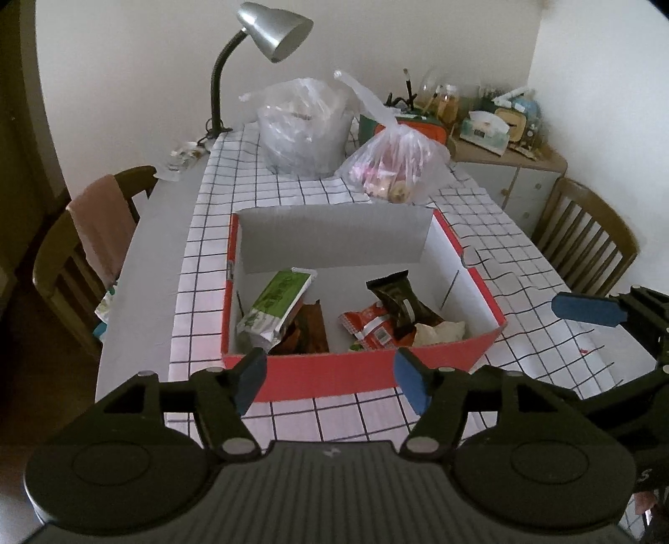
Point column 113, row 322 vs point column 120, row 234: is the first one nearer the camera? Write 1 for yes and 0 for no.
1

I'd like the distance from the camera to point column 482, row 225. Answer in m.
About 0.590 m.

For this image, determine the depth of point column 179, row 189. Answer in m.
About 0.609 m.

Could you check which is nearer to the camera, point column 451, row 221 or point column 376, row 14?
Point column 451, row 221.

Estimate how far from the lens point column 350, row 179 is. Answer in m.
About 0.632 m.

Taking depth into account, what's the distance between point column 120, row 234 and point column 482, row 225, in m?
About 0.832 m.

